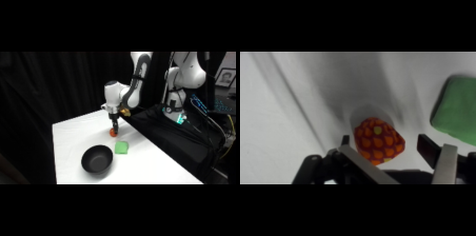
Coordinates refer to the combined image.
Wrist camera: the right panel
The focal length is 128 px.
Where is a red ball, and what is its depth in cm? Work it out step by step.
Position in the image: (378, 140)
Opposite edges: (360, 124), (393, 157)
Size in the image = √((393 − 360)² + (157 − 124)²) = 47 px
True size ≈ 6.0 cm
Depth = focal length × true size / size in the image = 128 × 6.0 / 47 = 16.3 cm
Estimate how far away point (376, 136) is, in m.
0.155
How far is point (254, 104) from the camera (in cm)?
19.3
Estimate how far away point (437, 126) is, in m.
0.185
